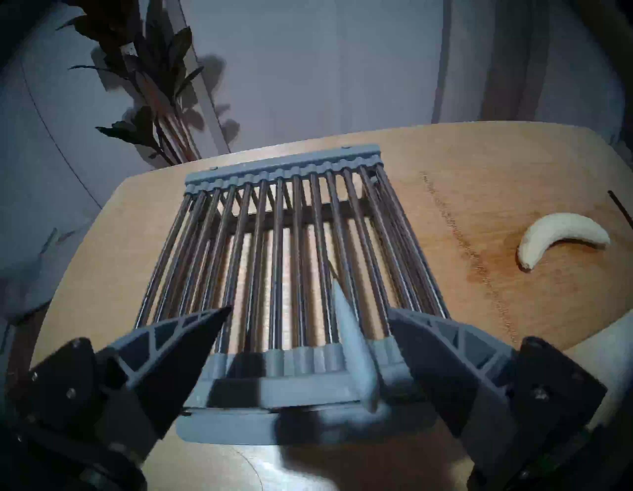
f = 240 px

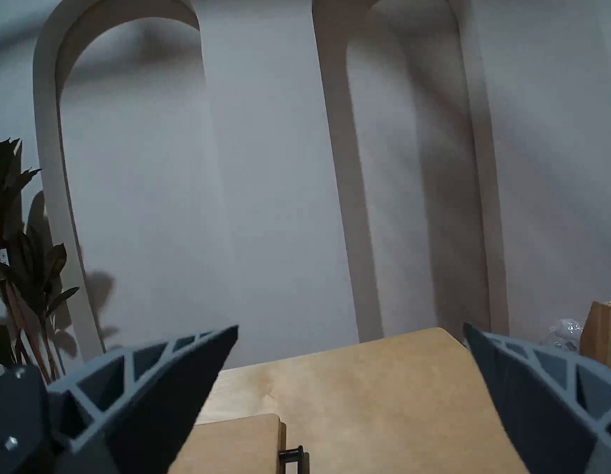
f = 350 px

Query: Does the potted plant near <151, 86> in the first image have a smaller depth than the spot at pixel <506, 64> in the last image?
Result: Yes
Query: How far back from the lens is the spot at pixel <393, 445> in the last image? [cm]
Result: Approximately 36.6 cm
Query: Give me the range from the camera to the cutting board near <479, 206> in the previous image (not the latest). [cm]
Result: Approximately 26.7 cm
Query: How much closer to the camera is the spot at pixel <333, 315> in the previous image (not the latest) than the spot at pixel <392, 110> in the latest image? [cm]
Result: 155.3 cm
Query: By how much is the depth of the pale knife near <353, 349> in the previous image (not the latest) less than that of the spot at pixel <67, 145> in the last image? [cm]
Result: 153.7 cm
